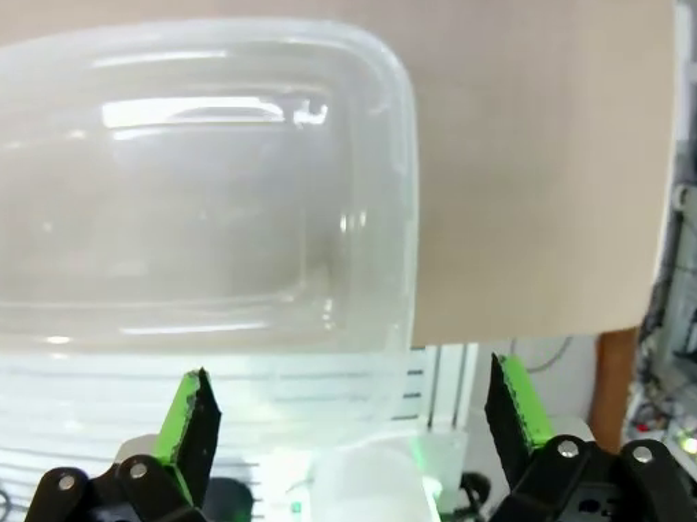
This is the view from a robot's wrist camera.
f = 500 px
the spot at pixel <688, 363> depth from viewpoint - 125.9cm
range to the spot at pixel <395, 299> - 33.1cm
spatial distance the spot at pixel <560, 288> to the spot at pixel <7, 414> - 60.5cm
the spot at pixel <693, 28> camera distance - 106.7cm
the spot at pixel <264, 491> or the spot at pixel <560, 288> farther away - the spot at pixel <264, 491>
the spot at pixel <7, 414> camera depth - 48.0cm
